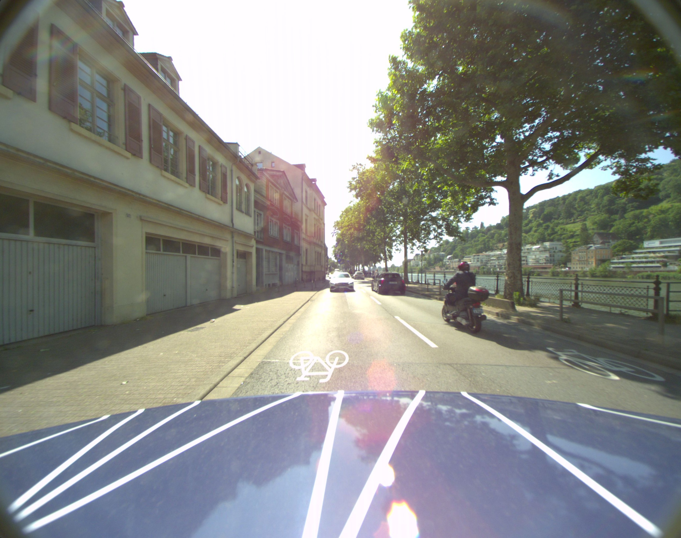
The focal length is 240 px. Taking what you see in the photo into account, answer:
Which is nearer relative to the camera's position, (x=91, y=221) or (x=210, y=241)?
(x=91, y=221)

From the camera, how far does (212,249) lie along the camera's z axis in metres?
12.0

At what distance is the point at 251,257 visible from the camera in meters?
16.0

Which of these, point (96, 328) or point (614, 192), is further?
point (614, 192)

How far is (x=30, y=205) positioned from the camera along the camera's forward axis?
5.15 meters

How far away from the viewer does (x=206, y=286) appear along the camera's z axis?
11.5 m

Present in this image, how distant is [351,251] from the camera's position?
236 ft

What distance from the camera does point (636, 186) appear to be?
393 inches

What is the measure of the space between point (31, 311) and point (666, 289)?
1581 cm

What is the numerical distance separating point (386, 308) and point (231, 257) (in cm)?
884

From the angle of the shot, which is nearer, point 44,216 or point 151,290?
point 44,216

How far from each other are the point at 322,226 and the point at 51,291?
3600 cm

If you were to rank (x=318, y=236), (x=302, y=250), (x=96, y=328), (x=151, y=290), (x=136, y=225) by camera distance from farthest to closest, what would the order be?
(x=318, y=236), (x=302, y=250), (x=151, y=290), (x=136, y=225), (x=96, y=328)

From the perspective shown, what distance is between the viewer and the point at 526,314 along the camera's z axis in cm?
837

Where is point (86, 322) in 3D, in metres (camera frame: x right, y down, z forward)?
(-6.75, 1.34, 6.31)

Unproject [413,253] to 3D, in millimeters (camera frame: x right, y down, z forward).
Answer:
(11202, -2864, 37617)

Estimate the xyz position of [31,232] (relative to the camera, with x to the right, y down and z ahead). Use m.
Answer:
(-6.76, -0.85, 5.22)

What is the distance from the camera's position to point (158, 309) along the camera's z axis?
8.57m

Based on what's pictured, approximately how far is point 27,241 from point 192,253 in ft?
17.5

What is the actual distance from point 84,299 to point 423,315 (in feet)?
33.4

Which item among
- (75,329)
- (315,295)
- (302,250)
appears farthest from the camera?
(302,250)

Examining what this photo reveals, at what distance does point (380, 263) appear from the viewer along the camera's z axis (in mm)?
62997

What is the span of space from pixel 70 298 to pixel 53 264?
897mm
